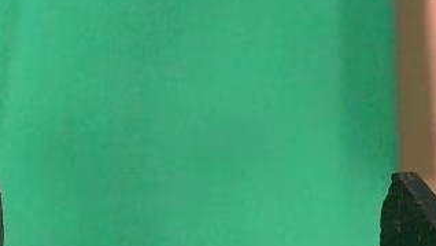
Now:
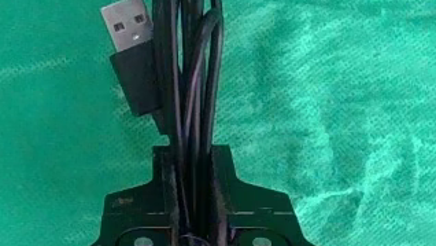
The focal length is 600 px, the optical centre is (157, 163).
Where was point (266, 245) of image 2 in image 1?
on the gripper
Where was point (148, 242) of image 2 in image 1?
on the gripper
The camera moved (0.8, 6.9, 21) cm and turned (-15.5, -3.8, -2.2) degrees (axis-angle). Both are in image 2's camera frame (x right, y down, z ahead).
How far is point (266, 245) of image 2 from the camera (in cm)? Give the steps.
Same point in image 1: it moves with the camera, so can't triangulate
Estimated depth ≈ 11.2 cm
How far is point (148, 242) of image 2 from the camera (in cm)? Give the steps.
Same point in image 1: it moves with the camera, so can't triangulate
Estimated depth ≈ 11.4 cm
